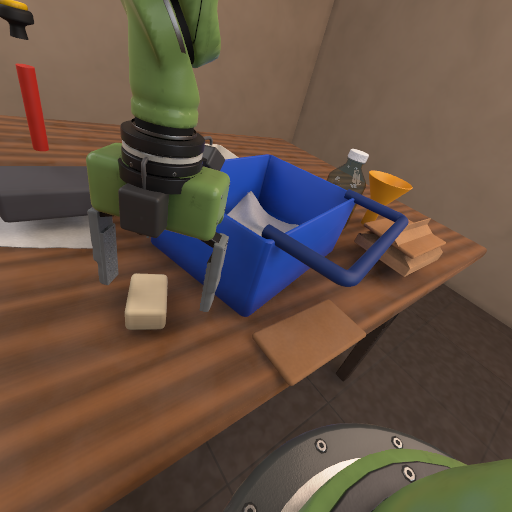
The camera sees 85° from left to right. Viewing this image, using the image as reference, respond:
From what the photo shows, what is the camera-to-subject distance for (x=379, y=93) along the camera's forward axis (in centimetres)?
231.0

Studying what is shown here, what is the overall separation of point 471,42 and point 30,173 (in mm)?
2564

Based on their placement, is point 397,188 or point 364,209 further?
point 364,209

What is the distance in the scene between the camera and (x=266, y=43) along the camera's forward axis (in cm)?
232.7

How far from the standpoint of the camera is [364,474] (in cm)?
9.6

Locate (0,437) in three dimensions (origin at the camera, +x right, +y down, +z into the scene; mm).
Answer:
(-206, 146, 223)

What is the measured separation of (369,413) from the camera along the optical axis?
1.168 metres

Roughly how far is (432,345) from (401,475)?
1.840 meters

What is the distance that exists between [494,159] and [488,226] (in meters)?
0.443

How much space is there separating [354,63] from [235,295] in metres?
2.826

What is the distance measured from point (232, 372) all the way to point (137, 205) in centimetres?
21.2

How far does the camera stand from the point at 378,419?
1156 millimetres

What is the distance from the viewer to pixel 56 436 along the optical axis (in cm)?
23.3

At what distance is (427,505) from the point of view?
2.68 inches

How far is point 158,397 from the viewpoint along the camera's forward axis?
0.276 m

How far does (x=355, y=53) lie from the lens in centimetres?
240.0

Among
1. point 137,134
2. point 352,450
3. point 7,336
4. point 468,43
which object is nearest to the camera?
point 352,450

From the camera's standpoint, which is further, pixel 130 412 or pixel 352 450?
pixel 130 412

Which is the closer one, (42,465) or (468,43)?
(42,465)

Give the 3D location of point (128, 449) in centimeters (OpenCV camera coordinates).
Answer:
(-10.9, 16.5, 23.7)

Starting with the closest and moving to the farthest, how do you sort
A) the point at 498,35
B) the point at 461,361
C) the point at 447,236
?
the point at 447,236 → the point at 461,361 → the point at 498,35

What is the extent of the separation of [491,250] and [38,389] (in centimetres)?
249.6

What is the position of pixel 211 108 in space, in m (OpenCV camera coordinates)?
(-0.381, -1.263, 2.377)
